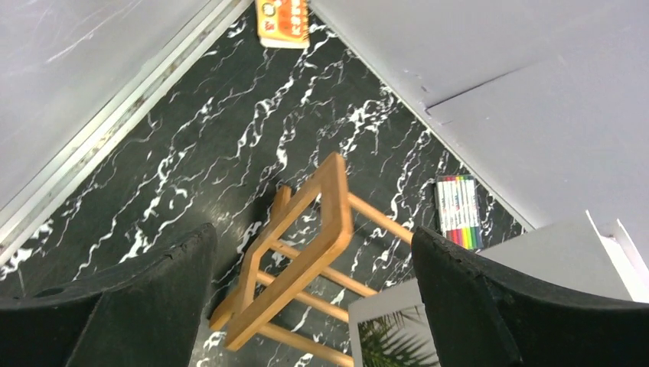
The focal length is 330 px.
How far does the camera sit from the surface at (243, 167)?
A. 0.822m
B. 0.159m
C. 0.275m
D. 0.476m
-> D
Tell me the distance from the viewpoint to the surface at (26, 17).
A. 0.422m
B. 0.221m
-> B
Give me the direct distance from the surface at (26, 17) to the surface at (530, 306).
A. 0.318m
B. 0.156m
-> A
